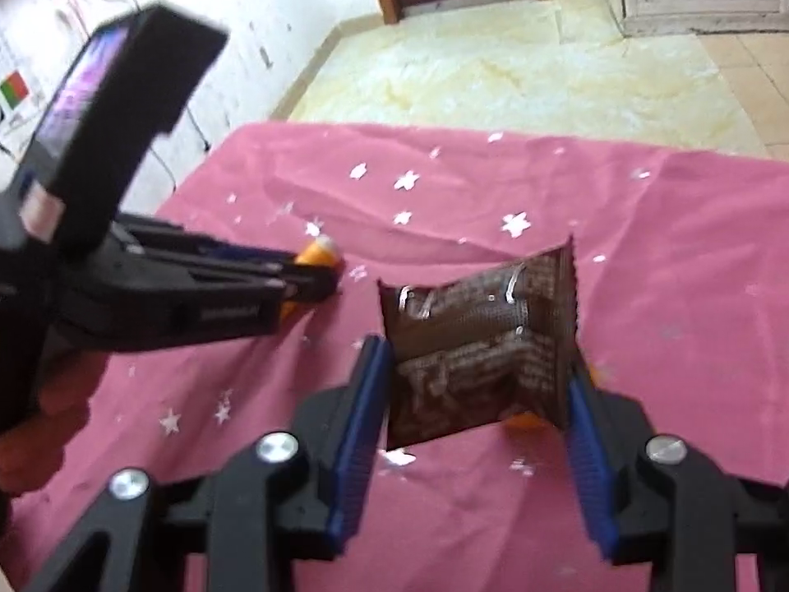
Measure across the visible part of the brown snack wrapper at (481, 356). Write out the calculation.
Actual span ≈ 3.7 cm
Edge pixels: (472, 275), (489, 422)
Span in pixels = √((489 - 472)² + (422 - 275)²) = 148 px
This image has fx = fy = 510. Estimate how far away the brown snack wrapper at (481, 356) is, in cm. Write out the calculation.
Depth = focal length · actual span / span in pixels = 510 · 3.7 / 148 = 12.8 cm
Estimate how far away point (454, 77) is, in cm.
200.7
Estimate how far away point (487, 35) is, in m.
2.246
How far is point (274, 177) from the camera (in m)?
0.338
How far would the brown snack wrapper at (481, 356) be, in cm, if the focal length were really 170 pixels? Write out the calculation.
Depth = focal length · actual span / span in pixels = 170 · 3.7 / 148 = 4.2 cm
